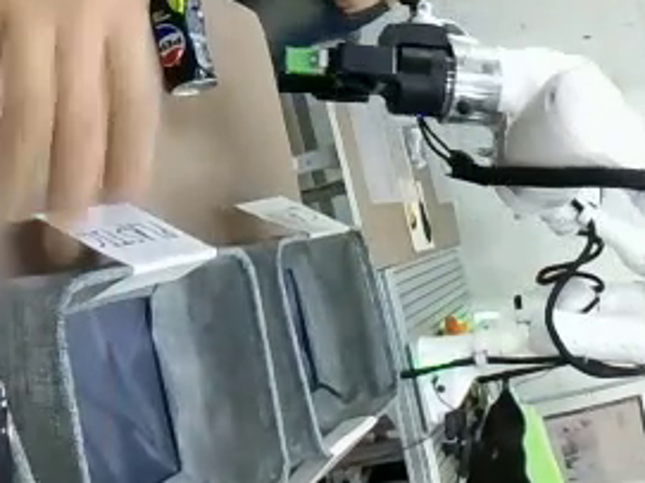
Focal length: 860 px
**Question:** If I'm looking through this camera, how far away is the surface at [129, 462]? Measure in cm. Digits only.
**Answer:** 68.1

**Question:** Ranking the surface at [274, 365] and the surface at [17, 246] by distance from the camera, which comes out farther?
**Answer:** surface at [274, 365]

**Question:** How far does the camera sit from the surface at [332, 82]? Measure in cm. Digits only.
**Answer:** 81.9

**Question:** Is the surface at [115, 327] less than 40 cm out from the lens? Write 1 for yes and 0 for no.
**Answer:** 0

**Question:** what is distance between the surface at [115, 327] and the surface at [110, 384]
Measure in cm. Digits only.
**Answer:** 5.2

